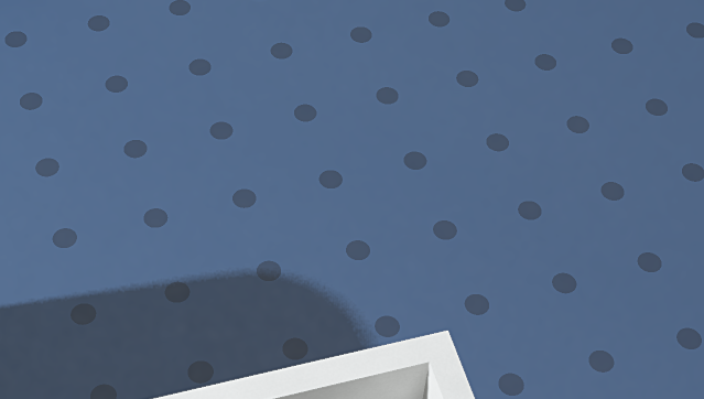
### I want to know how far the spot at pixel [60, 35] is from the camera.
~63.0 centimetres.

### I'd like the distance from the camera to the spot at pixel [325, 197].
~58.6 centimetres.

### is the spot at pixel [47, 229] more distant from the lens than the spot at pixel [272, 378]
Yes.

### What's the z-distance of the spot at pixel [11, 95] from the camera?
~60.9 centimetres.

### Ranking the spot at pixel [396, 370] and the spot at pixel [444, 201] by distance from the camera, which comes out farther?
The spot at pixel [444, 201].

